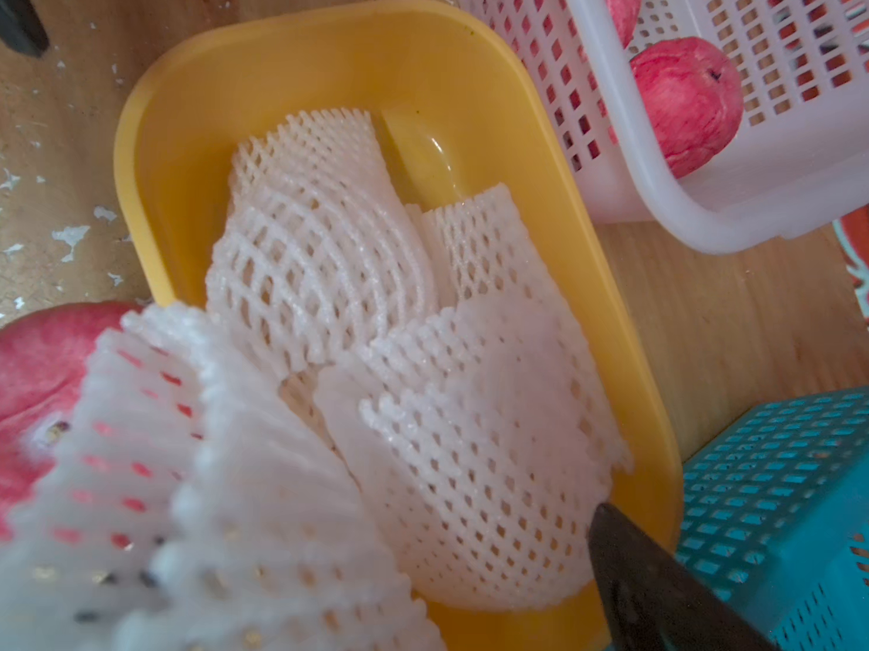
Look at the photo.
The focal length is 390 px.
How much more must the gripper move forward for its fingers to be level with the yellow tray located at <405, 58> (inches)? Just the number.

6.1

